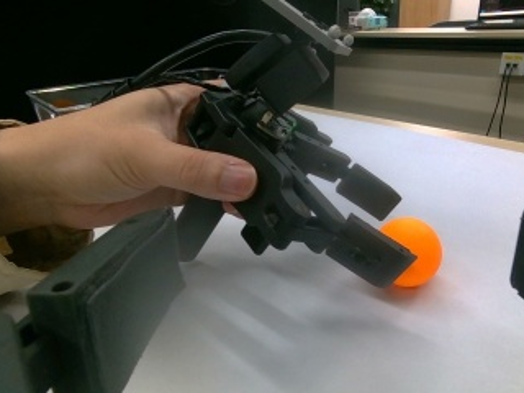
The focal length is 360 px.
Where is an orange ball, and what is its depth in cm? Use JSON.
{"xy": [405, 230], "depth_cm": 19.7}
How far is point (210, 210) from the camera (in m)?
0.192
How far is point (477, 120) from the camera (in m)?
1.494
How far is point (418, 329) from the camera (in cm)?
18.2
